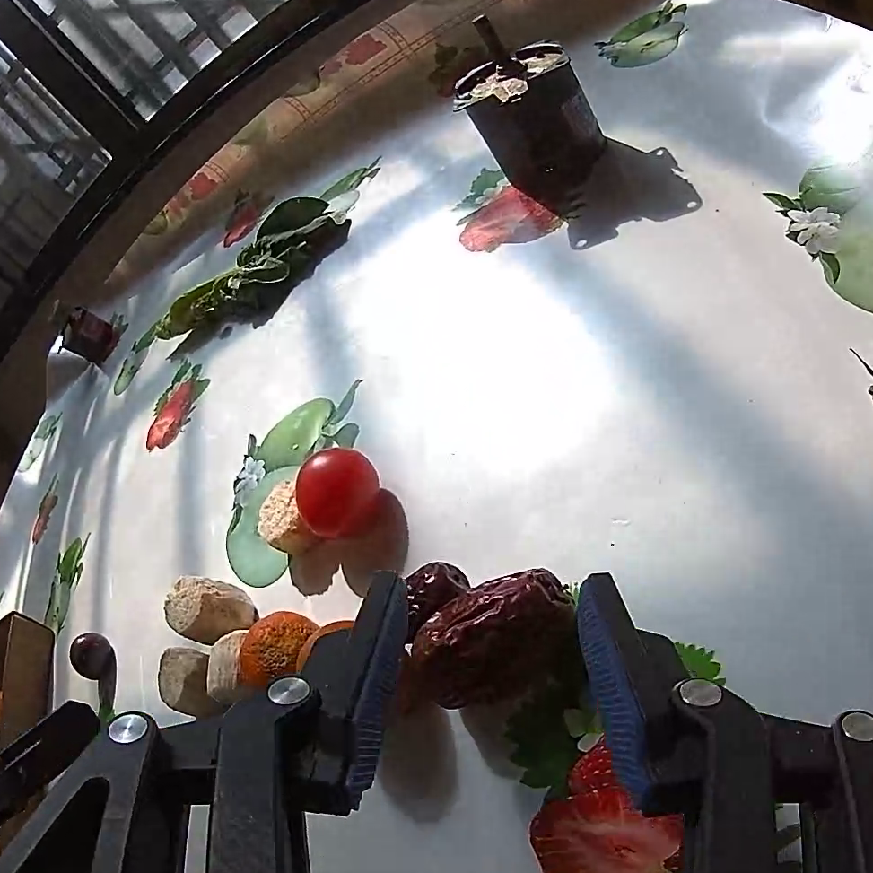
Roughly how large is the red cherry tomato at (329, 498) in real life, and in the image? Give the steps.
Real size ≈ 3.2 cm
Edge pixels: (313, 532), (354, 450)
Apparent size = √((354 - 313)² + (532 - 450)²) = 92 px
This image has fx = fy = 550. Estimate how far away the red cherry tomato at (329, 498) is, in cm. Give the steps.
Depth = focal length × real size / apparent size = 550 × 3.2 / 92 = 19.1 cm
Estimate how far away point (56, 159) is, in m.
1.003
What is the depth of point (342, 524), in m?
0.180
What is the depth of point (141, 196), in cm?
102.7
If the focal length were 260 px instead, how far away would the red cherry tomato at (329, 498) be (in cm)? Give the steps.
Depth = focal length × real size / apparent size = 260 × 3.2 / 92 = 9.0 cm
